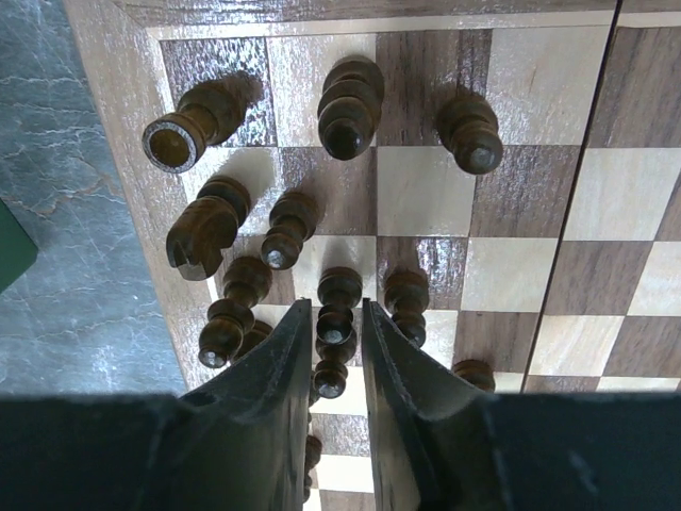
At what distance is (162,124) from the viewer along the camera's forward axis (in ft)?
0.349

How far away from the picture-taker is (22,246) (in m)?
0.193

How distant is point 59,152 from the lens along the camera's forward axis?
0.571 ft

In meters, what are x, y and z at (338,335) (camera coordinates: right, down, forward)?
(0.000, 0.025, 0.142)

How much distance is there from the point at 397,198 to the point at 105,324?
161mm

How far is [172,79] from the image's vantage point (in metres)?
0.130

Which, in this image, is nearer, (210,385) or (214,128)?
(210,385)

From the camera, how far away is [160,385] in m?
0.243

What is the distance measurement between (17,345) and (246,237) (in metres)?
0.165

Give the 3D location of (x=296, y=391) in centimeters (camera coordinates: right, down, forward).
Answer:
(-1.0, 3.1, 10.5)

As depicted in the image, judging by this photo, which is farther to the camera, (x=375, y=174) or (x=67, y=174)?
(x=67, y=174)

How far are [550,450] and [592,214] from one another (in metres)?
0.128

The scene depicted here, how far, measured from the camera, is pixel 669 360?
0.555ft

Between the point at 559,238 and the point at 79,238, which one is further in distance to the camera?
the point at 79,238

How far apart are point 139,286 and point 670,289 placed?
0.209m

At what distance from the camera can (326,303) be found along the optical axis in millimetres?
154

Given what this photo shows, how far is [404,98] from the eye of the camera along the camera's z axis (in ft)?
0.417

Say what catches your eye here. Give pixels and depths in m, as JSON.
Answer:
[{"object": "board", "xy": [521, 85], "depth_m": 0.122}]
